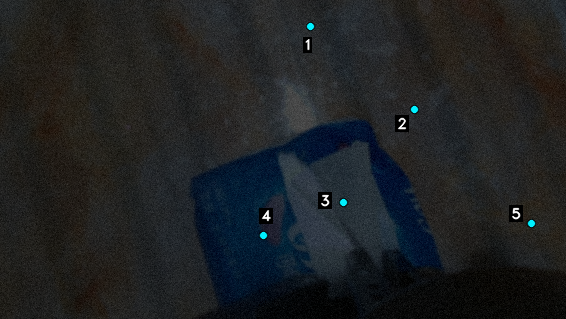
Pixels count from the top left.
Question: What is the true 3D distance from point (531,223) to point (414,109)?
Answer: Around 9.0 centimetres, point to point.

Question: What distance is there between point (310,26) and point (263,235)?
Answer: I get 13.0 centimetres.

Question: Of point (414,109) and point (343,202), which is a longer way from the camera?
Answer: I think point (414,109).

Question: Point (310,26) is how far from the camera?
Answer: It's 28.7 centimetres away.

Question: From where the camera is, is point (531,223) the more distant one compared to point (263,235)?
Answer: Yep.

